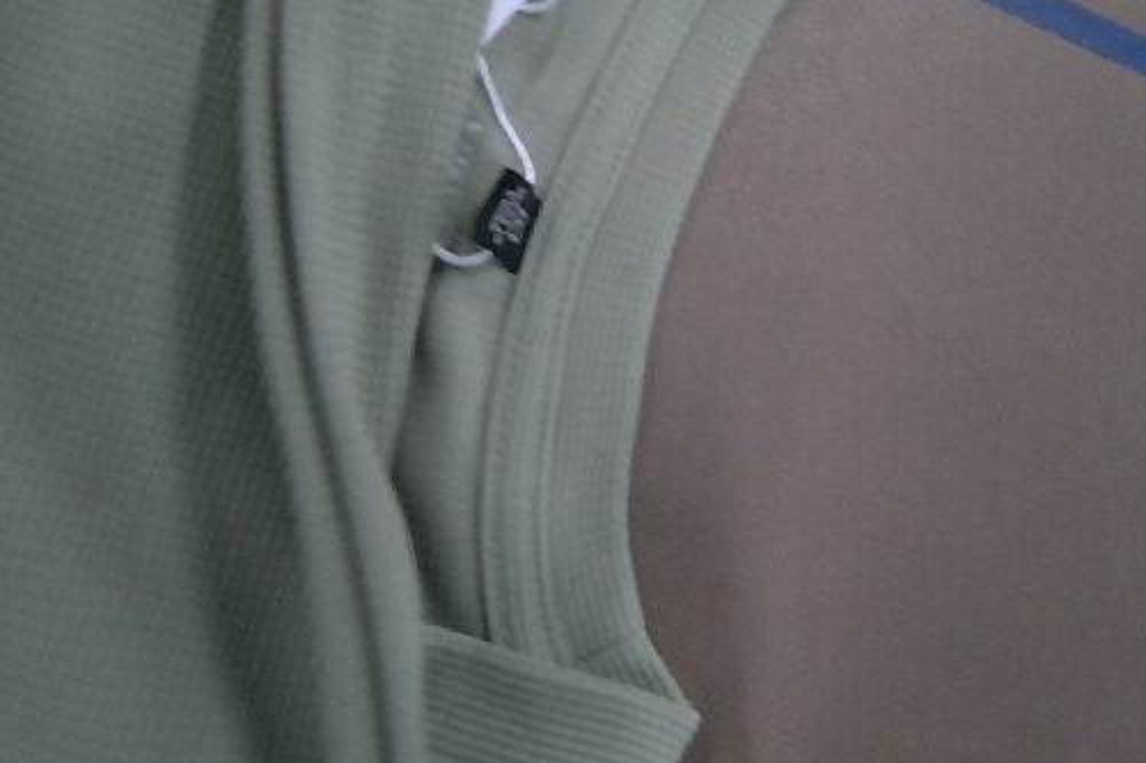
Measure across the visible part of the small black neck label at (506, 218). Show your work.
Real size ≈ 1.5 cm
Endpoints: (493, 256), (521, 178)
Apparent size = √((521 − 493)² + (256 − 178)²) = 83 px
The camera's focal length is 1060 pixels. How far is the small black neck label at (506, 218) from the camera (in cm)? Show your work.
Distance from the camera = focal length × real size ÷ apparent size = 1060 × 1.5 ÷ 83 = 19.2 cm
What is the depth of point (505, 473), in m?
0.18
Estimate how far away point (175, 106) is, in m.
0.17
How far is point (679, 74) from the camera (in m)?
0.21
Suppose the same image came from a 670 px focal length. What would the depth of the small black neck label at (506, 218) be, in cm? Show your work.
Distance from the camera = focal length × real size ÷ apparent size = 670 × 1.5 ÷ 83 = 12.1 cm
